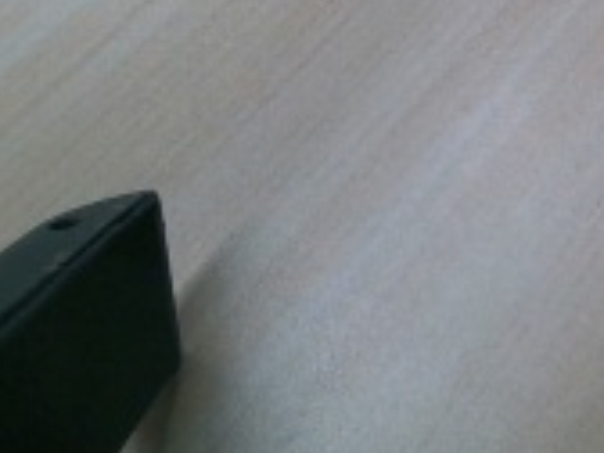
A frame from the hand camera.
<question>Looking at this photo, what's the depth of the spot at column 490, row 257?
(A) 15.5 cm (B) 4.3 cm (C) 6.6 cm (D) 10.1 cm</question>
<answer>(D) 10.1 cm</answer>
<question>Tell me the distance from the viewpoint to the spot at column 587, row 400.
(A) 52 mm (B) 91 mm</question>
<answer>(B) 91 mm</answer>
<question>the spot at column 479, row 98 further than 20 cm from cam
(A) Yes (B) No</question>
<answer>(B) No</answer>
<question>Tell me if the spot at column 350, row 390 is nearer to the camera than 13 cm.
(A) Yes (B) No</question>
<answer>(A) Yes</answer>
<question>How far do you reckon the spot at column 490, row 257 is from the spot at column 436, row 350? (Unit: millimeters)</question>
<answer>14 mm</answer>
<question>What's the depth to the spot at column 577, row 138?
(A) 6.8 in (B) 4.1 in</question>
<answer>(B) 4.1 in</answer>
